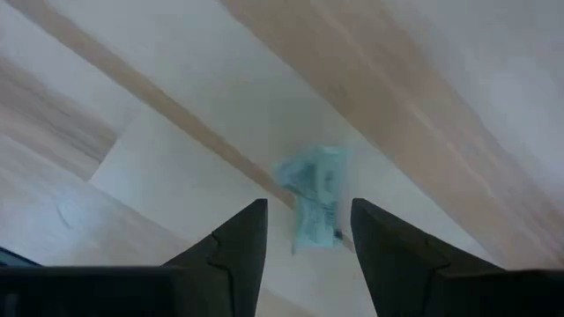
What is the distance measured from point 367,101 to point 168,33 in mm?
72

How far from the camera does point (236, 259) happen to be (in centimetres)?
6.2

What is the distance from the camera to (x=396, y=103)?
10.5 cm

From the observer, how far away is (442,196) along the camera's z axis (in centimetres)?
12.4

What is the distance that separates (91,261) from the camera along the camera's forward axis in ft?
0.431

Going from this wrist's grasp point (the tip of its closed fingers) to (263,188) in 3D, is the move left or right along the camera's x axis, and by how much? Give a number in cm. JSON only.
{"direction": "left", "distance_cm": 1.9}

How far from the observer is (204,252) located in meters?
0.064

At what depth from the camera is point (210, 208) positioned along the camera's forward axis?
0.122 metres

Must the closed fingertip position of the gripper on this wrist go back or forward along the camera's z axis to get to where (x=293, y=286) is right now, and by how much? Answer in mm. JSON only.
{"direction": "forward", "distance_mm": 34}

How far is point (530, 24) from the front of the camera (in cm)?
9.6

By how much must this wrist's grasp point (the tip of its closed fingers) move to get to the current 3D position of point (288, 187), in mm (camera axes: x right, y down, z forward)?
(-8, -7, 9)

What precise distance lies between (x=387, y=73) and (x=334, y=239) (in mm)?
75

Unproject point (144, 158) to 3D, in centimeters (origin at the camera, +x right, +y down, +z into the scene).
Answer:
(-5.4, 0.0, 11.1)

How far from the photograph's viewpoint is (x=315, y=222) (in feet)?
0.414

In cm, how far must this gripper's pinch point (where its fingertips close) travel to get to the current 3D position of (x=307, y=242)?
3.0

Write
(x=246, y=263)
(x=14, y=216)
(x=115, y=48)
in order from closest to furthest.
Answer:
(x=246, y=263) → (x=115, y=48) → (x=14, y=216)

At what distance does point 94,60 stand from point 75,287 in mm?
86

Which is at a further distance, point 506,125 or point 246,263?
point 506,125

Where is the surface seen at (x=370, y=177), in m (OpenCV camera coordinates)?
(0.036, 0.007, 0.118)

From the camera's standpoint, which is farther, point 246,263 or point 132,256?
point 132,256

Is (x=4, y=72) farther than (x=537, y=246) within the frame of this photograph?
No

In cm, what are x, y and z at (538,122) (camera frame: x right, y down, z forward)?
(10.0, -1.4, 11.1)

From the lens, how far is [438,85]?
10.3 centimetres

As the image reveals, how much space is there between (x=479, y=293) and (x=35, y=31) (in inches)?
5.33

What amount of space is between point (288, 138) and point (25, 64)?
93 mm

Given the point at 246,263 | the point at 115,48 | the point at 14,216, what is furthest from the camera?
the point at 14,216

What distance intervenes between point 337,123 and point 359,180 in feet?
0.089
